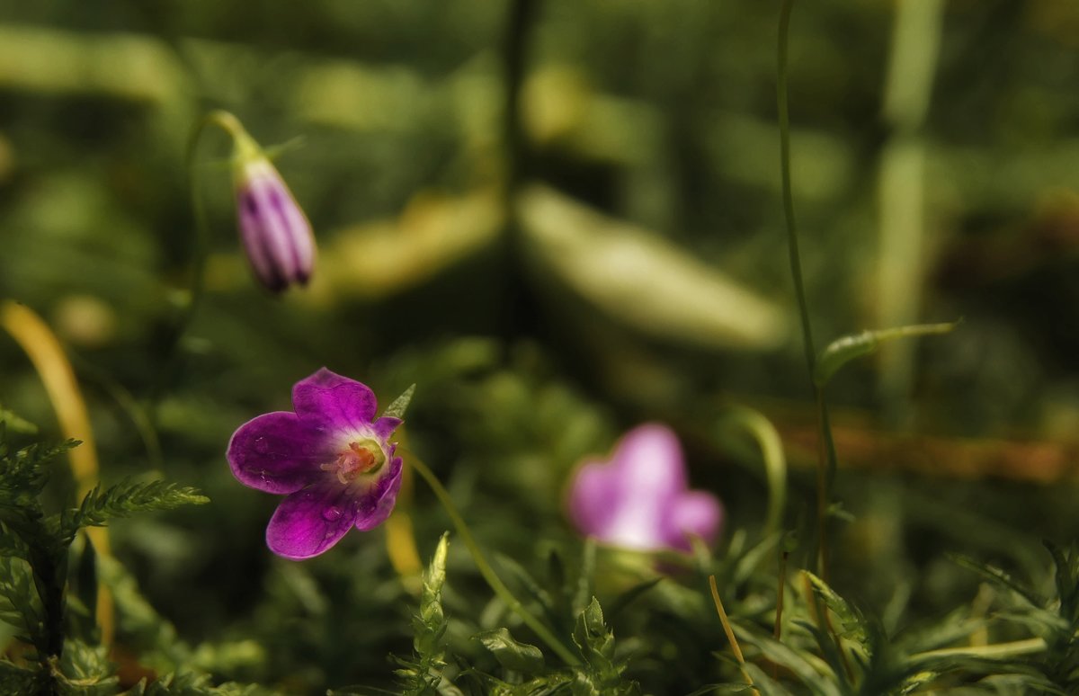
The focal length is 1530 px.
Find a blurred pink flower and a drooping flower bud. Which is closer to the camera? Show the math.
Blurred pink flower: pixel (643, 495), depth ~ 15.3 cm
Drooping flower bud: pixel (270, 219), depth ~ 12.7 cm
Compare the depths: 12.7 < 15.3
Closer to the camera: drooping flower bud
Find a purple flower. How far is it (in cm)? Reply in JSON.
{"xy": [320, 463], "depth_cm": 11.2}
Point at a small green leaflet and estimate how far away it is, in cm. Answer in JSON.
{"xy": [868, 346], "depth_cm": 10.4}
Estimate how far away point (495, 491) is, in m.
0.160
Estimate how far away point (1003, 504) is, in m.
0.155
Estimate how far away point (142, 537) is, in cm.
14.4
